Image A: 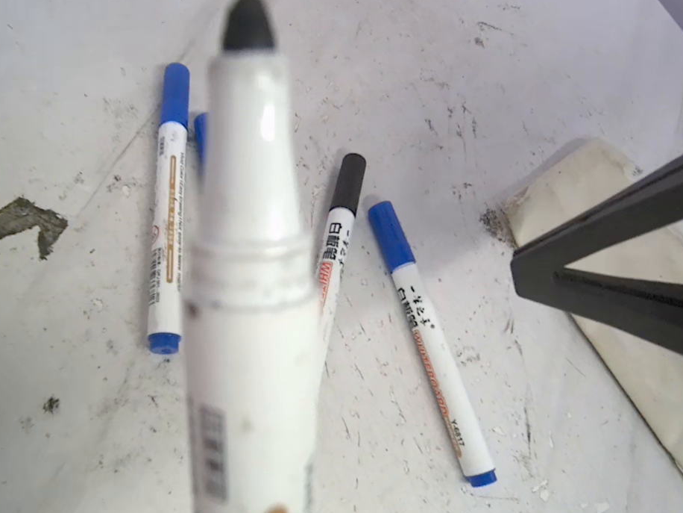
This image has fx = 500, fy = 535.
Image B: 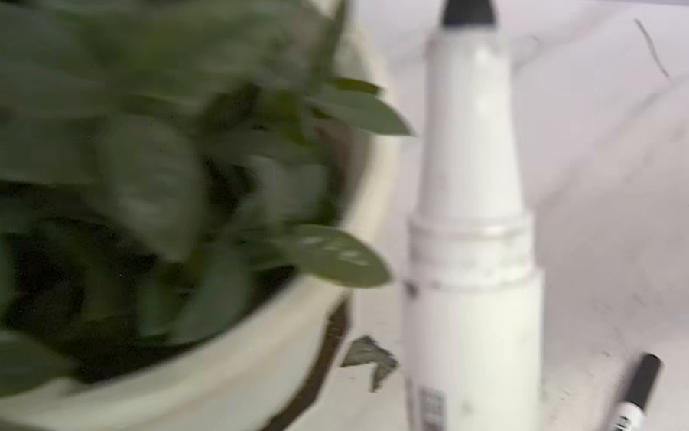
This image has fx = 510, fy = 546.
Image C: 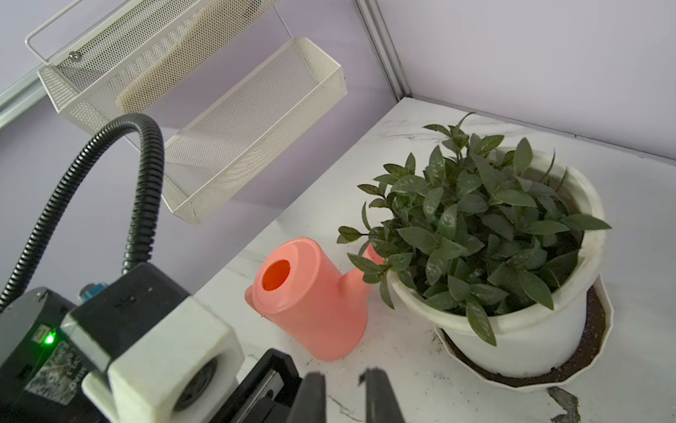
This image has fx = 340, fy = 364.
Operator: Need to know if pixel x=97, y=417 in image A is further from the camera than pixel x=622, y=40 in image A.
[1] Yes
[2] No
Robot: 2
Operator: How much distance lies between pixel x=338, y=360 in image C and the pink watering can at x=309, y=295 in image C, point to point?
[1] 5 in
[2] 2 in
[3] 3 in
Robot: 1
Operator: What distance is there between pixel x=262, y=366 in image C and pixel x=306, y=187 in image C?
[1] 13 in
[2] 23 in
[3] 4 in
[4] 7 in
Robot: 2
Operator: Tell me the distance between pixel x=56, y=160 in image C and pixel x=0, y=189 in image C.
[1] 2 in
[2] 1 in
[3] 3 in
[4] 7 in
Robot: 3
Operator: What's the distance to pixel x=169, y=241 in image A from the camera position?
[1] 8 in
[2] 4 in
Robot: 1
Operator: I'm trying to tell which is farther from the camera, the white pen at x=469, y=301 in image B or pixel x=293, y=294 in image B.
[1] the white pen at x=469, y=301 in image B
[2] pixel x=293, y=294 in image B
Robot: 2
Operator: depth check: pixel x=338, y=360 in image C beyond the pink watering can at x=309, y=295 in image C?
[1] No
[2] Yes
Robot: 2
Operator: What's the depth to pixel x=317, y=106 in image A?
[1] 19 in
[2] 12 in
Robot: 2
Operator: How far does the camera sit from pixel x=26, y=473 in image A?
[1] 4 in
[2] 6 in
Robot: 2
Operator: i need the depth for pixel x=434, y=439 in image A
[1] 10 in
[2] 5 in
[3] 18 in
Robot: 1
